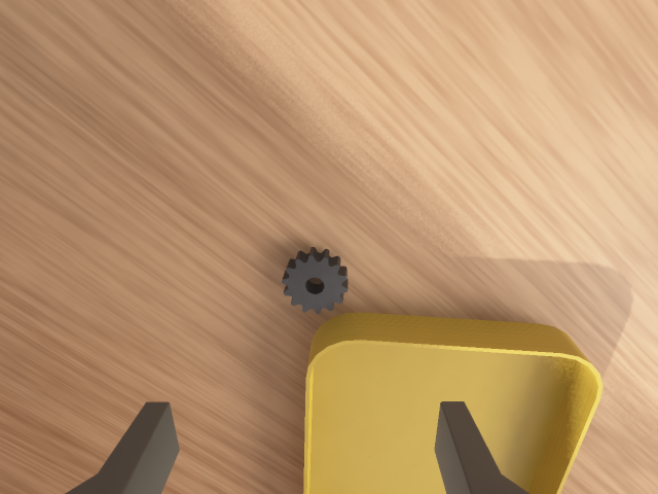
* **the surface at (175, 34) camera depth:** 18.2 cm
* **the gear at (309, 289) depth:** 22.3 cm
* **Distance (the gear at (309, 289), the tray at (406, 389)):** 9.8 cm
* **the tray at (406, 389) depth from viewpoint:** 25.6 cm
* **the surface at (3, 331) observed depth:** 25.9 cm
* **depth reading for the surface at (148, 82):** 19.1 cm
